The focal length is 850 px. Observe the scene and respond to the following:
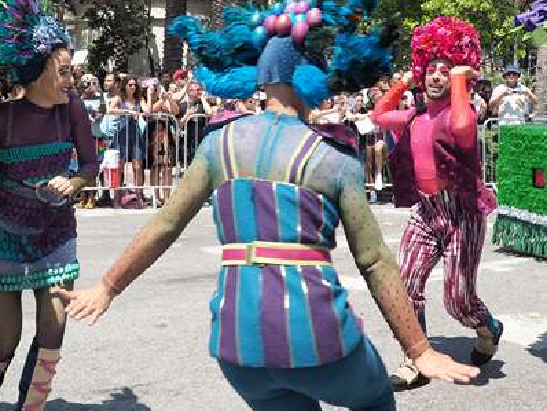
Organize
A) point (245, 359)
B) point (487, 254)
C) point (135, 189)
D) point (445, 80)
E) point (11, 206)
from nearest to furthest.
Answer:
point (245, 359)
point (11, 206)
point (445, 80)
point (487, 254)
point (135, 189)

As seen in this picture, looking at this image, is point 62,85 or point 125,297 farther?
point 125,297

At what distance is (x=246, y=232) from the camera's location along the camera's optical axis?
8.13ft

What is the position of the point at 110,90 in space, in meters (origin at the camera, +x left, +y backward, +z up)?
(2.33, -12.15, 1.65)

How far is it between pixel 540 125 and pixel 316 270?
6146 mm

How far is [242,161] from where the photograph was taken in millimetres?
2495

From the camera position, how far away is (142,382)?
476 centimetres

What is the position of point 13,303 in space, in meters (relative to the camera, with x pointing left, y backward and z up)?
(1.09, -3.67, -0.41)

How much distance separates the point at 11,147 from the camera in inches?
140

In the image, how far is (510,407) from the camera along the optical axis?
4.33 m

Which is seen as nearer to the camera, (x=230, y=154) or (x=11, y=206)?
(x=230, y=154)

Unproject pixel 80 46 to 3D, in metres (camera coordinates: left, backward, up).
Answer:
(8.37, -36.75, 6.92)

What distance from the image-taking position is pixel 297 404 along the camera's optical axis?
2.62 m

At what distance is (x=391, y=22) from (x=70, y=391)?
3023 mm

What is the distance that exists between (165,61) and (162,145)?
1307 centimetres

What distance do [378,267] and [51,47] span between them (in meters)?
1.81

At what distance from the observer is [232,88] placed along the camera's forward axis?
2.65 metres

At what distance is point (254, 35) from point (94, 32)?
105 feet

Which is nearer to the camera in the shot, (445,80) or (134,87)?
(445,80)

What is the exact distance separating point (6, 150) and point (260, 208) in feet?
5.14

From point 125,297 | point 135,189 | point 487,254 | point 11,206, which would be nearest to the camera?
point 11,206

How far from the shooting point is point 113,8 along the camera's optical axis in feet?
101

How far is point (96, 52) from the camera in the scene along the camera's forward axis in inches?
1202
